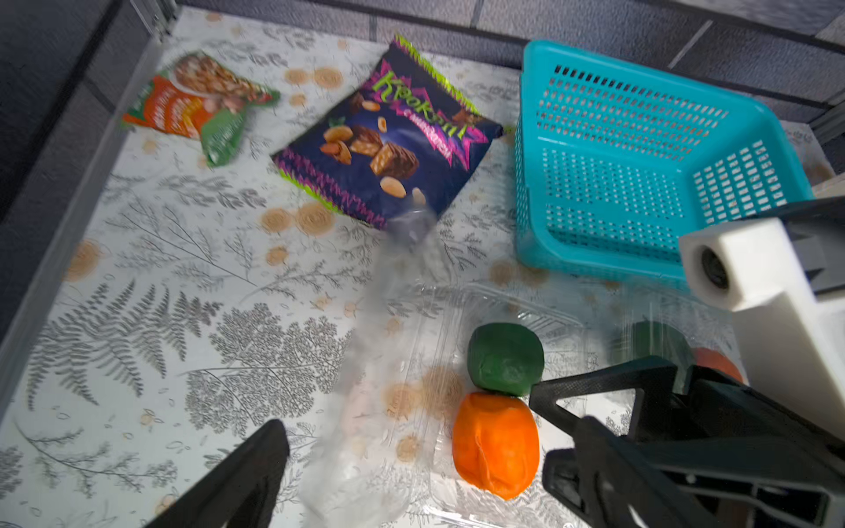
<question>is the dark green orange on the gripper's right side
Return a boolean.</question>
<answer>true</answer>
